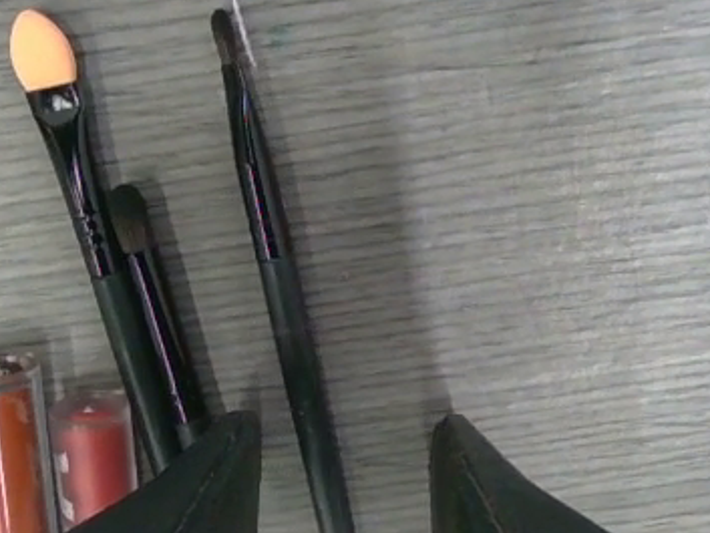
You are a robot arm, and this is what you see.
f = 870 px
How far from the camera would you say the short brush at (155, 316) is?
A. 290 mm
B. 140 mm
B
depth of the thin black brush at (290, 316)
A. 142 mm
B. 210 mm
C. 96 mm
A
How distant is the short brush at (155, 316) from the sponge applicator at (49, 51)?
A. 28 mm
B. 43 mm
B
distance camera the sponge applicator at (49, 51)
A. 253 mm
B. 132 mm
B
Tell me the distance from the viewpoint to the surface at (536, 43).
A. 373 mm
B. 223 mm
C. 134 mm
C
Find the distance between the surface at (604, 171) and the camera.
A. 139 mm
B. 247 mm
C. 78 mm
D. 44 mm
A
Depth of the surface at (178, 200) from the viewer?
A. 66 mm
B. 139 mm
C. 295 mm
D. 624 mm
B
